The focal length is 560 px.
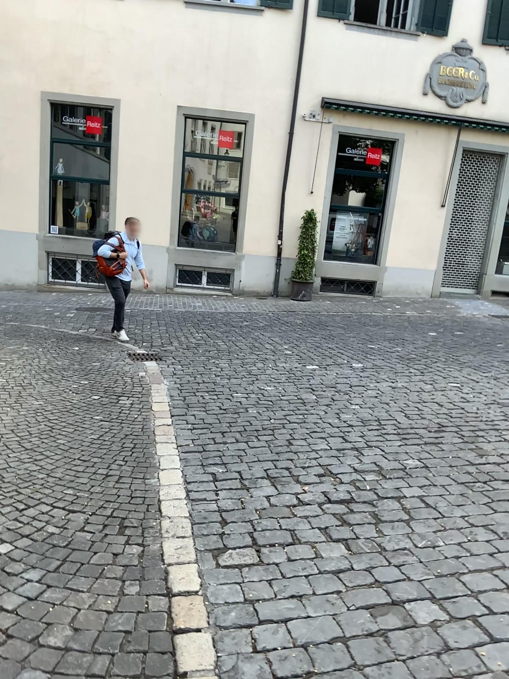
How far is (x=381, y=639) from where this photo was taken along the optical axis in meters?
1.99

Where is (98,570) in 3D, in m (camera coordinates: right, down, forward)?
(-0.65, 0.97, 2.34)

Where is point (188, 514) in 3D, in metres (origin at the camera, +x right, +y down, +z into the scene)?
(-0.35, 0.91, 2.89)

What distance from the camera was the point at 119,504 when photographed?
297cm

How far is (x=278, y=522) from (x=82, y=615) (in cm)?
110

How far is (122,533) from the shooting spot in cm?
266

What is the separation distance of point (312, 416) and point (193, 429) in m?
1.01

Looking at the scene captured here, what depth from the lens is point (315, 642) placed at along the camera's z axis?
197 centimetres

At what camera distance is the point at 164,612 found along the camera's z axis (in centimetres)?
210

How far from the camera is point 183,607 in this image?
2.13 meters

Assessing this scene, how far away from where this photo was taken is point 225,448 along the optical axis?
386cm

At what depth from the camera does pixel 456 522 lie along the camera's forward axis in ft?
9.47

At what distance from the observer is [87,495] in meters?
3.03

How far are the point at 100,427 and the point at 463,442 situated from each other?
265 centimetres

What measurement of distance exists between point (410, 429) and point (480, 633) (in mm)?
2376

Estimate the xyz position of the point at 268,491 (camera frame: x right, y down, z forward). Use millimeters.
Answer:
(69, 874, 3223)

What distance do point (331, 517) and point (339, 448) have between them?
1038 mm
